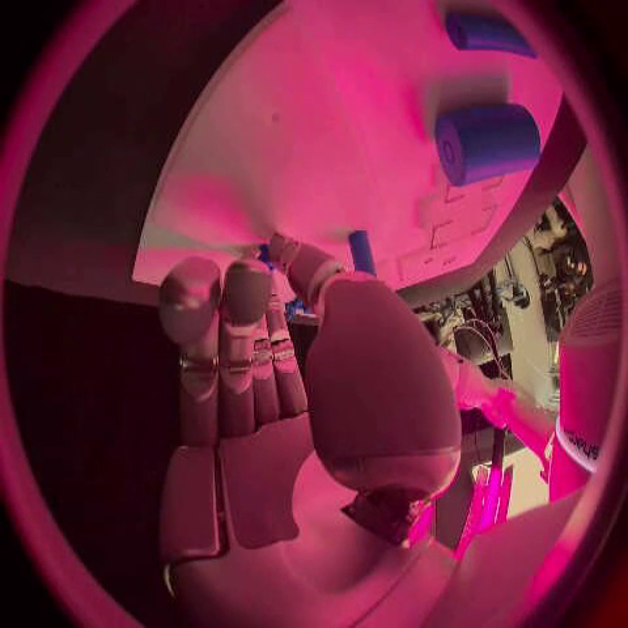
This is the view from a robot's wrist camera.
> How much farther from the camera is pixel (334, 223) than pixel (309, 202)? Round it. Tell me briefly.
by 2 cm
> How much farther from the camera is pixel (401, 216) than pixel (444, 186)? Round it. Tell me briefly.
by 4 cm
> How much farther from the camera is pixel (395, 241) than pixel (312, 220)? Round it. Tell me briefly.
by 5 cm
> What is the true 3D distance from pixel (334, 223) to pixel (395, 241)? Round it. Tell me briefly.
~8 cm
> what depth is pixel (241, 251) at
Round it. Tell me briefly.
Maybe 13 cm.
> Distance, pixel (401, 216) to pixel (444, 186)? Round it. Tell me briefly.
Straight line: 4 cm.
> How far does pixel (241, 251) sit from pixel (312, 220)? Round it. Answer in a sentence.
That's roughly 6 cm.
